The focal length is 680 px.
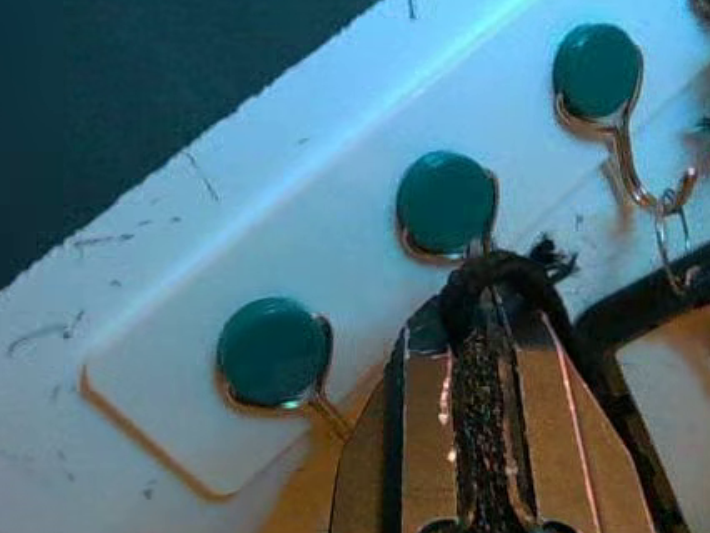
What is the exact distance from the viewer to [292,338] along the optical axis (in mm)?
129

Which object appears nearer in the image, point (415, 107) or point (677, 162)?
point (415, 107)

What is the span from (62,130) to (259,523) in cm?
8.6

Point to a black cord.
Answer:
[504, 272]

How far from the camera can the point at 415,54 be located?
128 millimetres

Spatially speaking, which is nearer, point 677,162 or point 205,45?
point 205,45

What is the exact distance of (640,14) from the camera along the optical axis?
0.14m

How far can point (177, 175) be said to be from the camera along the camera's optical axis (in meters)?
0.12

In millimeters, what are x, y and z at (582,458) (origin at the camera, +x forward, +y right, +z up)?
(73, 24, -21)

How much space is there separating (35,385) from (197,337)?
2.8 centimetres

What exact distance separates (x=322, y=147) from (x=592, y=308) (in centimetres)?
7.8

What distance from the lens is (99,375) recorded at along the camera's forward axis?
123mm

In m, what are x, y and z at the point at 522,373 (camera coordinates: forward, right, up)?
(0.083, 0.021, -0.013)

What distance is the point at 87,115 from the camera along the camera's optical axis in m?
0.11

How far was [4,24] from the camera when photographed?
105 millimetres

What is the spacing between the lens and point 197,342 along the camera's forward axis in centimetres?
12.7

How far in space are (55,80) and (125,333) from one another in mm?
45

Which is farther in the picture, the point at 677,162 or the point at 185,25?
the point at 677,162
